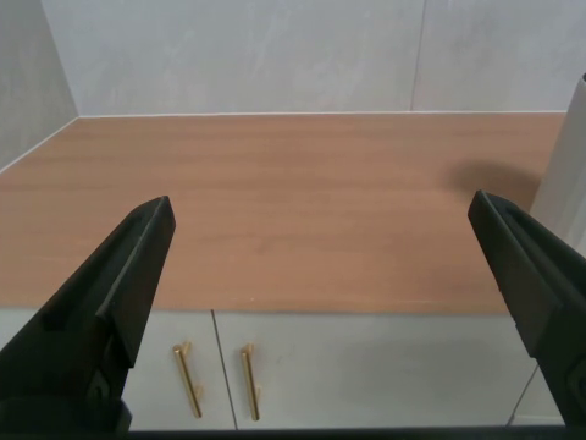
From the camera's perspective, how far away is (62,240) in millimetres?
520

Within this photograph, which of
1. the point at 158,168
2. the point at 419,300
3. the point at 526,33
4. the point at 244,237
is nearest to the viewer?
the point at 419,300

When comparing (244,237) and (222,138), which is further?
(222,138)

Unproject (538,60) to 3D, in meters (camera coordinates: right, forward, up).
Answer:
(0.529, 0.848, 0.343)

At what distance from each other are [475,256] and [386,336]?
0.14 meters

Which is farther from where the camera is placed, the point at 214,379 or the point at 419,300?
the point at 214,379

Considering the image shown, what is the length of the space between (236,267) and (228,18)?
59.0 centimetres

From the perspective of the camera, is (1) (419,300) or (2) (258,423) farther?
(2) (258,423)

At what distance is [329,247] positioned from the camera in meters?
0.49

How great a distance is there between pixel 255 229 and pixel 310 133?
0.35m

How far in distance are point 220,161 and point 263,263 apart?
0.986ft

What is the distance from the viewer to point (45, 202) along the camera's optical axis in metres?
0.60

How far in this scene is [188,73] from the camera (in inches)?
34.83

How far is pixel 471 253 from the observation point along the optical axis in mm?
474

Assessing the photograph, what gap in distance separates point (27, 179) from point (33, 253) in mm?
239

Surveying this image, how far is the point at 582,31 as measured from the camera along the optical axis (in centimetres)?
81.7

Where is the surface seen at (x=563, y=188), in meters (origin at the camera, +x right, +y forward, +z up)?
(0.295, 0.429, 0.034)

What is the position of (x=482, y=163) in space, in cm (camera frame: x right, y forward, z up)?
(32.9, 68.8, 9.9)

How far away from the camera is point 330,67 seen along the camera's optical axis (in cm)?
86.8

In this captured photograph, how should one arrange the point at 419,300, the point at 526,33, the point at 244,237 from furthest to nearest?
the point at 526,33, the point at 244,237, the point at 419,300

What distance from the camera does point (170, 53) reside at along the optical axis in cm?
86.0

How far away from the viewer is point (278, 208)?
57.1cm

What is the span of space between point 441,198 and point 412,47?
0.42 meters
